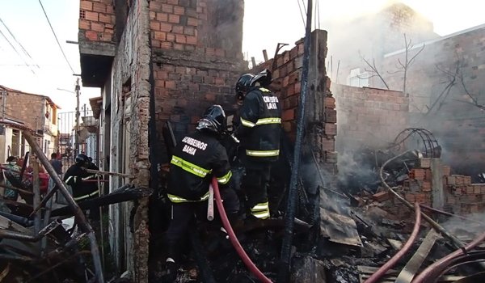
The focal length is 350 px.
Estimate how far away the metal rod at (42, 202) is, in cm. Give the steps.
Edge pixels: (57, 186), (31, 216)
Physical span ≈ 42.2 cm
Span in the image = √((57 − 31)² + (216 − 186)²) = 40 px
Distance = focal length × physical span ÷ span in the image = 350 × 42.2 ÷ 40 = 369.3 cm
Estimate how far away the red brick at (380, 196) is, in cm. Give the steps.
Edge pixels: (372, 199), (389, 194)
Physical span ≈ 25.0 cm
Span in the image = √((389 − 372)² + (199 − 194)²) = 18 px
Distance = focal length × physical span ÷ span in the image = 350 × 25.0 ÷ 18 = 486.1 cm
